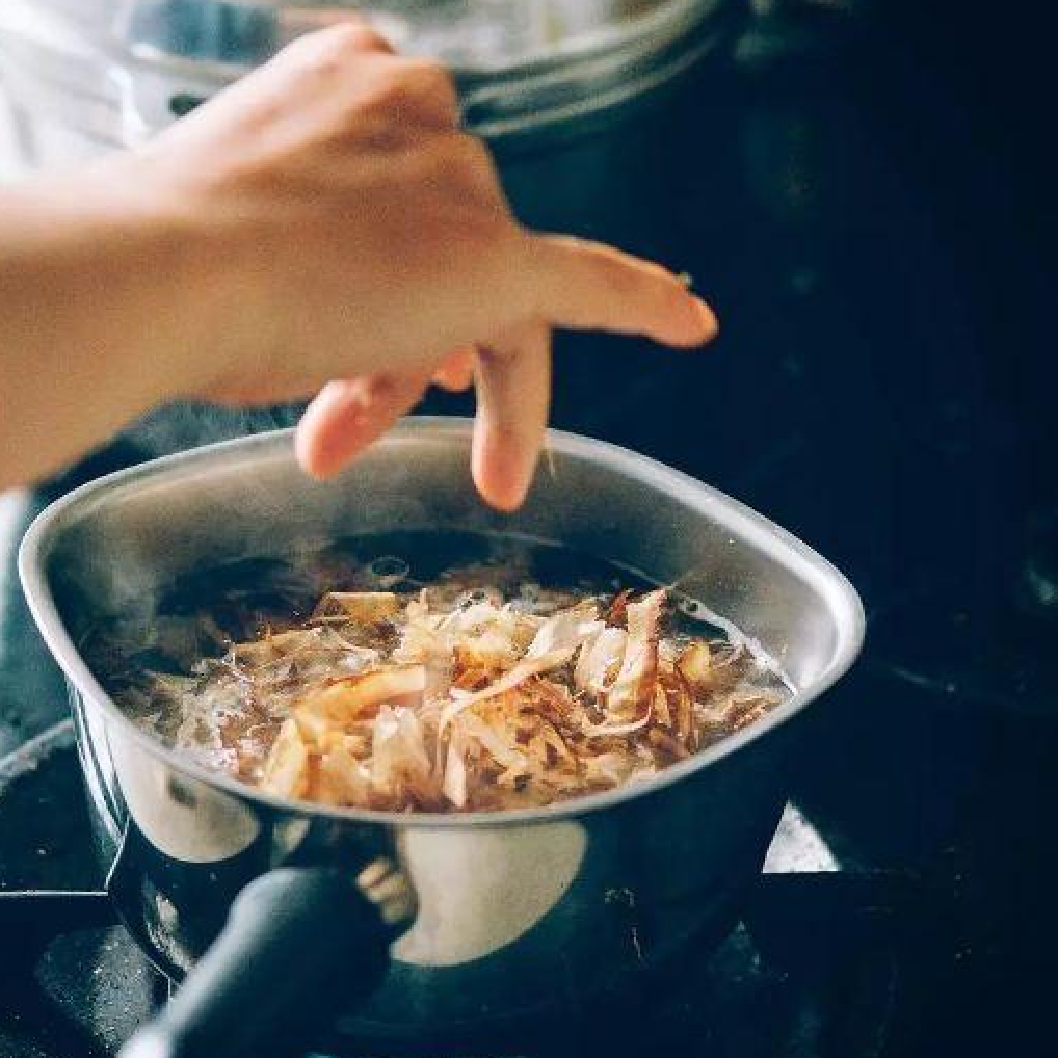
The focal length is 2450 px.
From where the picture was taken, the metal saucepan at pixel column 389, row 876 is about forty-eight centimetres away.
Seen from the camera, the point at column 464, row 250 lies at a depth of fifty-one centimetres.
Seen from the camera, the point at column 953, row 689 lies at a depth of sixty-seven centimetres.
